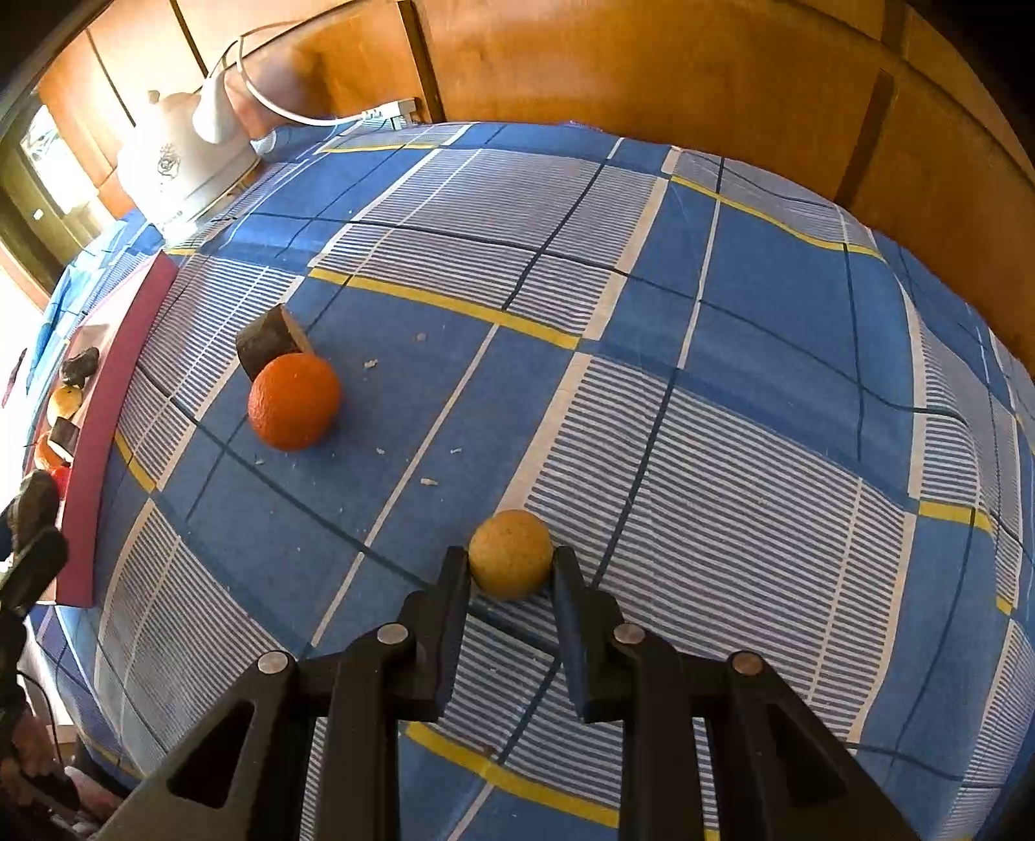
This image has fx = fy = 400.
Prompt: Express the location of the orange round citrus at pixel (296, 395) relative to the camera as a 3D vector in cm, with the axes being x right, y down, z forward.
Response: -7.7, -2.0, 12.8

